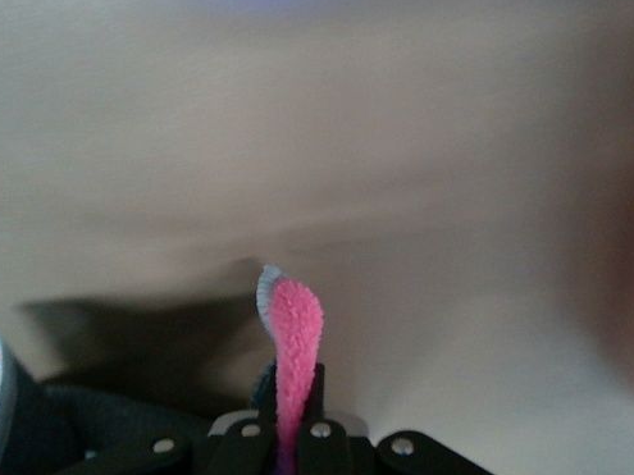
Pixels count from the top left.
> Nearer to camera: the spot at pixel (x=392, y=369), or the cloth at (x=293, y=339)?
cloth at (x=293, y=339)
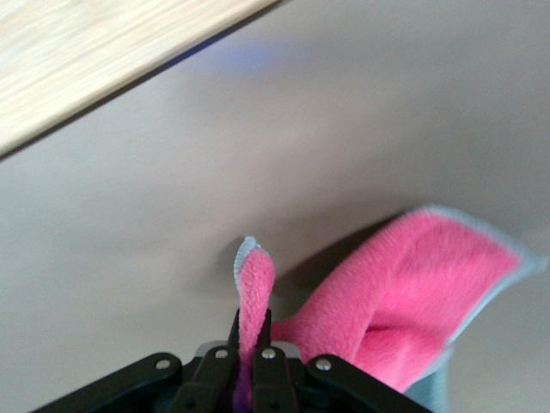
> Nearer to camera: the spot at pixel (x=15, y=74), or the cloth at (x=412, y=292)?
spot at pixel (x=15, y=74)
